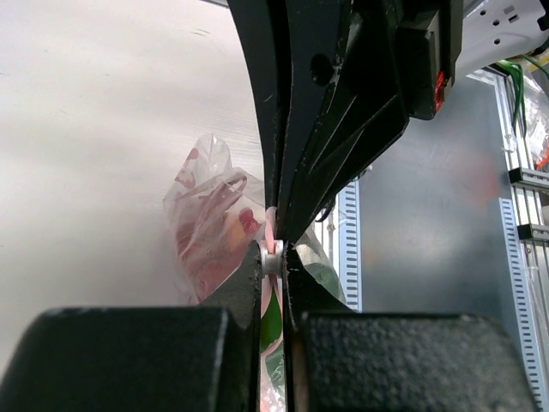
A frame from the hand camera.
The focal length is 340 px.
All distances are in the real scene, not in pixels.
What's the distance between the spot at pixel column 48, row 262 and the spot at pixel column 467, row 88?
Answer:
33.2 inches.
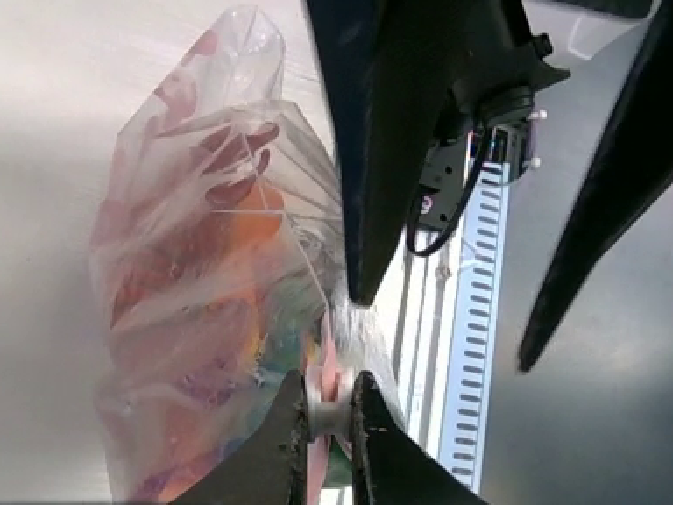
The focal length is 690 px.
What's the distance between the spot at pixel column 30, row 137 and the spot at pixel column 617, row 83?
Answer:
20.3 inches.
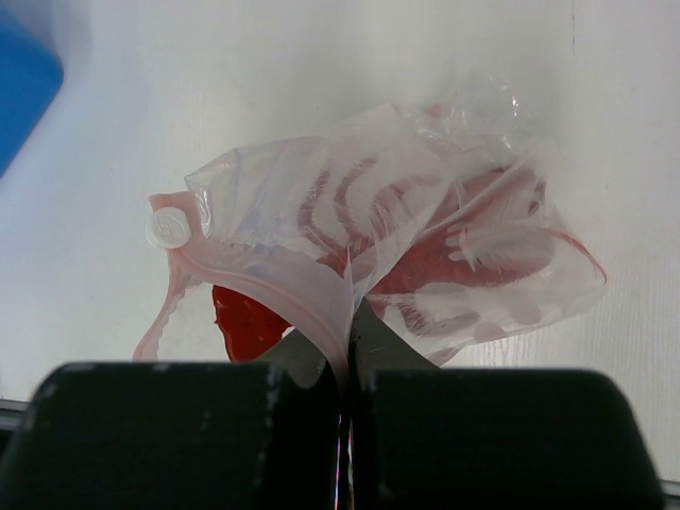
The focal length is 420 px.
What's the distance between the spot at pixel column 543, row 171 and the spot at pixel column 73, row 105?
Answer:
19.9 inches.
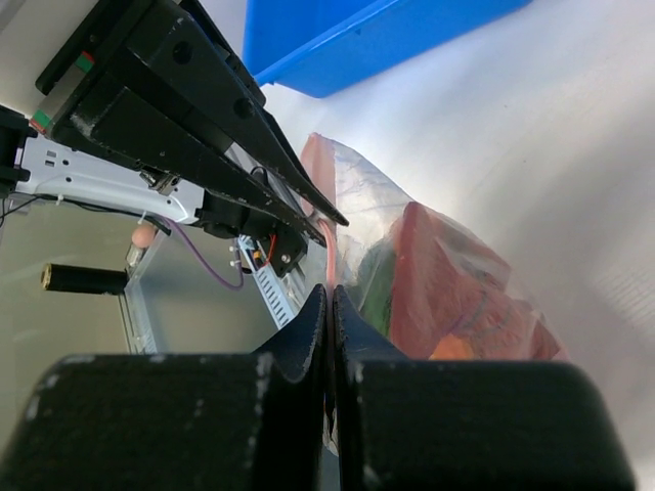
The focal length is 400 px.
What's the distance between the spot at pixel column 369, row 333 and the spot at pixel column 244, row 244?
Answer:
24.7 inches.
